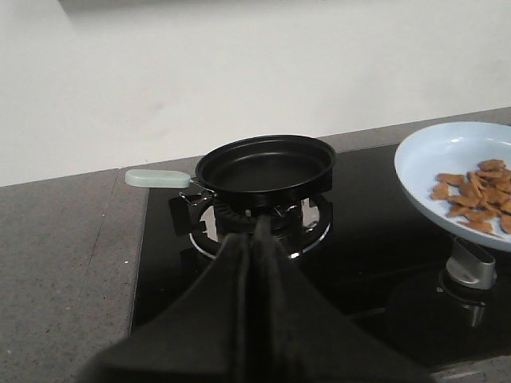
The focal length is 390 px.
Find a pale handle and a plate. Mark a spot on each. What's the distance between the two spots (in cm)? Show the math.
Pale handle: pixel (137, 177), depth ≈ 37.5 cm
Plate: pixel (451, 147), depth ≈ 40.9 cm
Difference across the image ≈ 31.7 cm
Depth difference = 40.9 - 37.5 = 3.4 cm
Distance = sqrt(difference across the image^2 + depth difference^2) = sqrt(31.7^2 + 3.4^2) = 31.9 cm
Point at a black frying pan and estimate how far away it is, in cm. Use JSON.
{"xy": [268, 171], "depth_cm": 49.9}
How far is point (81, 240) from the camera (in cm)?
50.8
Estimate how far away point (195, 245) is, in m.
0.463
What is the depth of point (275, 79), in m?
0.702
